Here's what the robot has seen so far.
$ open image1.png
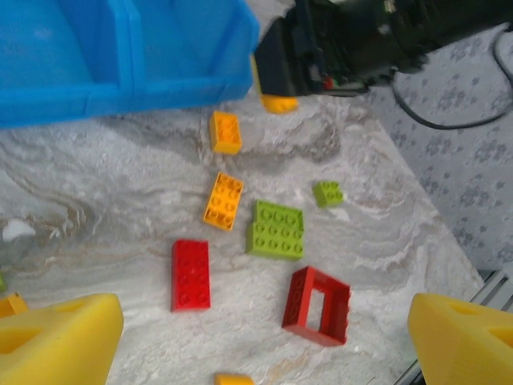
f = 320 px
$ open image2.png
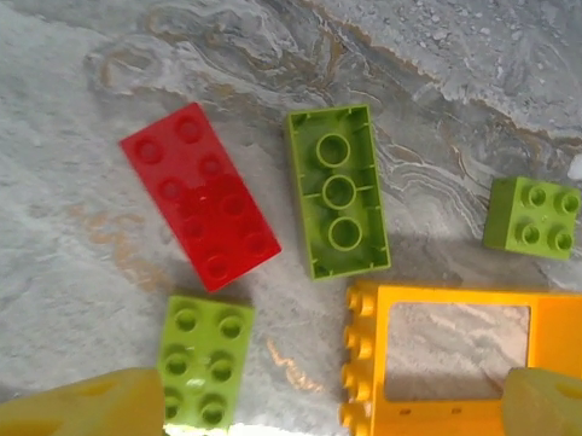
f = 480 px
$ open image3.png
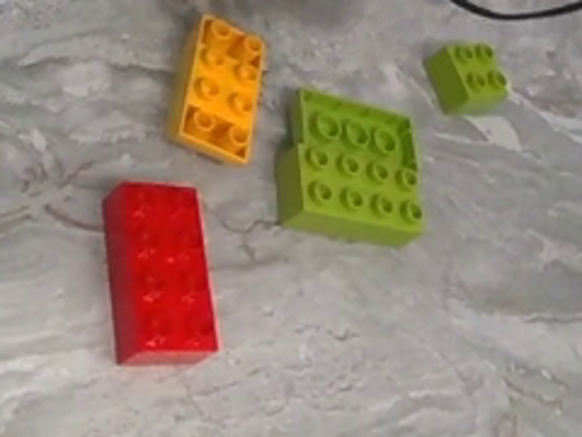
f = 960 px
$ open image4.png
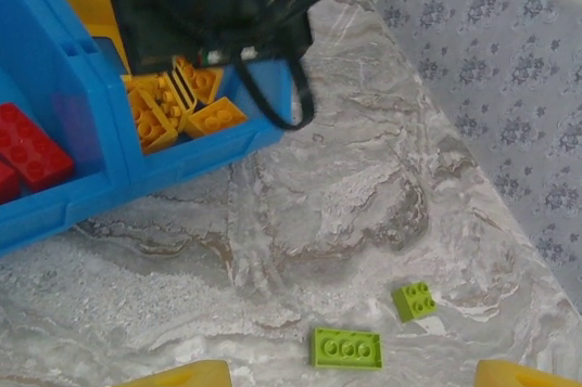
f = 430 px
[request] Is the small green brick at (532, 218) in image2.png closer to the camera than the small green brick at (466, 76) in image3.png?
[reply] yep
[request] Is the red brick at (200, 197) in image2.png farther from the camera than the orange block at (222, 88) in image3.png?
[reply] nope
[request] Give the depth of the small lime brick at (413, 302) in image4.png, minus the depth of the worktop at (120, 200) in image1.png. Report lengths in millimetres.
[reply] 101 mm
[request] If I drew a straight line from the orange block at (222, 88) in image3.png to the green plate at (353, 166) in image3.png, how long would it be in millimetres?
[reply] 67 mm
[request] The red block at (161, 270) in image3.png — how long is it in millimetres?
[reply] 64 mm
